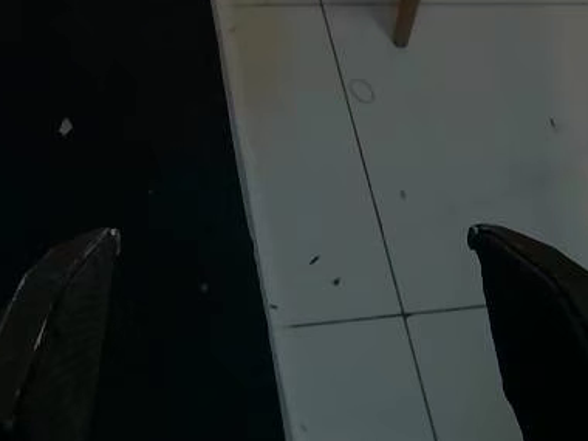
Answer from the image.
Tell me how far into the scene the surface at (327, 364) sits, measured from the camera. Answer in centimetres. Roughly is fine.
80
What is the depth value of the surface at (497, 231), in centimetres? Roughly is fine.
11
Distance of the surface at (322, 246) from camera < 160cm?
yes
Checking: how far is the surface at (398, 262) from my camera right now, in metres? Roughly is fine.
0.88
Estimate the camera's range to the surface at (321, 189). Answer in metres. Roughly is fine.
0.90
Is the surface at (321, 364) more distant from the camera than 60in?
no
